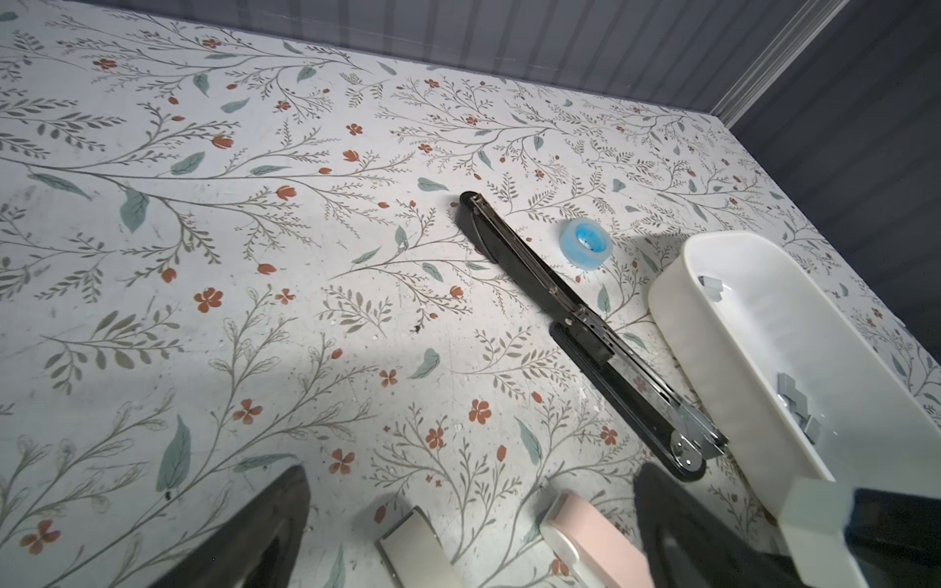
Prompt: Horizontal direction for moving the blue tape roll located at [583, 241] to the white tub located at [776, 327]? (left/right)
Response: right

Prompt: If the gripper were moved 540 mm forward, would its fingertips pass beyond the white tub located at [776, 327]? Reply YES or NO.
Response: YES

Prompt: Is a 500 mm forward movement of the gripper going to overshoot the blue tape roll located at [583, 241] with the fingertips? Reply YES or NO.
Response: YES

